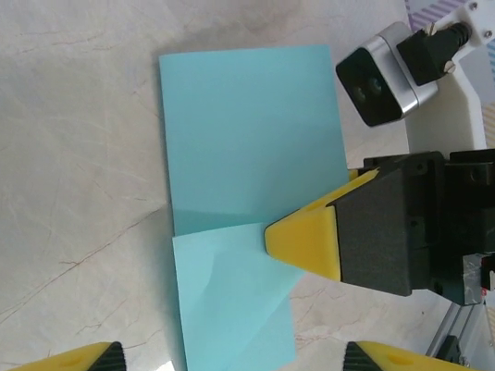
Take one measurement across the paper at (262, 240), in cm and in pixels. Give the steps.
Physical size ≈ 19.6 cm
Edge pixels: (248, 50), (273, 369)
Size in pixels = √((273 - 248)² + (369 - 50)²) = 320 px
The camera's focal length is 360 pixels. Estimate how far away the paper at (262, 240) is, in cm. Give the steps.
Depth = focal length · physical size / size in pixels = 360 · 19.6 / 320 = 22.1 cm
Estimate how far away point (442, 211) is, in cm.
16.4
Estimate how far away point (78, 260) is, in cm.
15.8
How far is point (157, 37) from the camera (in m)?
0.203
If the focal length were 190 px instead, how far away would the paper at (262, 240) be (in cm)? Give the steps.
Depth = focal length · physical size / size in pixels = 190 · 19.6 / 320 = 11.6 cm
